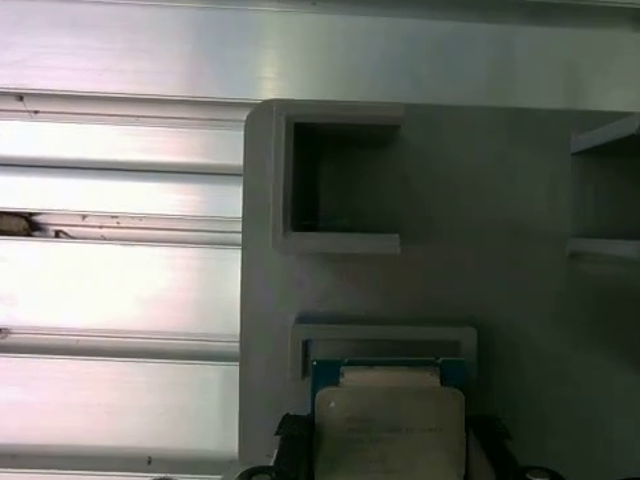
Where in the image do you see a grey tray, and how far from the camera (in centimetres)? Write 'absent' for anything that's not in the picture.
x=531, y=346, 17.0 cm

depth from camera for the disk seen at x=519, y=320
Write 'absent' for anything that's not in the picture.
absent

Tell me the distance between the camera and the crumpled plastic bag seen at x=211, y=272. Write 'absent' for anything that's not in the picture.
absent

